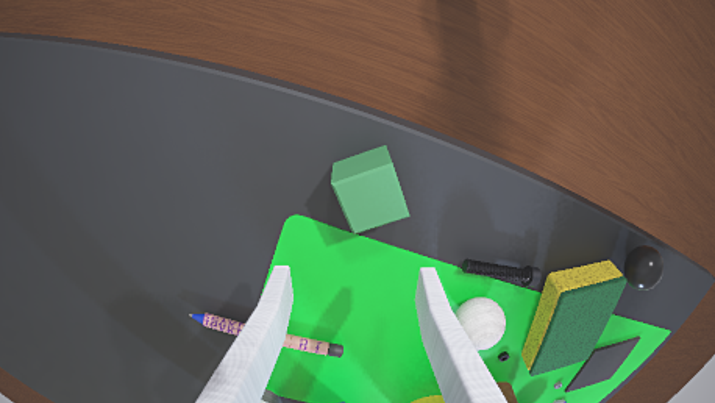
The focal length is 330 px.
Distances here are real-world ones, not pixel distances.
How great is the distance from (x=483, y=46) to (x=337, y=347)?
790 millimetres

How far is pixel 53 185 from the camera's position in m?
0.184

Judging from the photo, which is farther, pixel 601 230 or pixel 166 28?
pixel 166 28

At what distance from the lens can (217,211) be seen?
0.199 m

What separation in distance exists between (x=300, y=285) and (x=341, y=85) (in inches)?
26.11

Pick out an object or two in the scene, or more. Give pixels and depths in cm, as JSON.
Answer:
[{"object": "pen", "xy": [289, 341], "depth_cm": 24.1}, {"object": "sponge", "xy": [572, 316], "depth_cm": 21.5}, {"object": "bolt", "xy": [506, 272], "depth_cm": 21.4}, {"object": "cube", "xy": [369, 189], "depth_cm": 16.1}, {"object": "ball", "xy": [481, 322], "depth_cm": 20.6}]

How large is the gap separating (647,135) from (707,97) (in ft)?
1.467

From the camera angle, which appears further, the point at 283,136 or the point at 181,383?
the point at 181,383

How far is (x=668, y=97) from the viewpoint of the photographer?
78.0 cm

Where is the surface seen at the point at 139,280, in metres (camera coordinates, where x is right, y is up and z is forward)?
(-0.176, -0.062, 0.225)

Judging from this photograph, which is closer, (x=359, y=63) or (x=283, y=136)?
(x=283, y=136)

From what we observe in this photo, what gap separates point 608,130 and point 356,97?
31.70 inches

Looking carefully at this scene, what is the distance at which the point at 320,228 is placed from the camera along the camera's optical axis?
206 mm

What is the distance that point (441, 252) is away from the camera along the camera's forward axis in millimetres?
218

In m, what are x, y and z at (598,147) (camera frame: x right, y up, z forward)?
(0.776, 0.180, 0.872)

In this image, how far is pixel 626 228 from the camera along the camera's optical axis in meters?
0.216

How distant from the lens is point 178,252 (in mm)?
213

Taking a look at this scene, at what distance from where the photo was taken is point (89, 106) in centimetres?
16.1
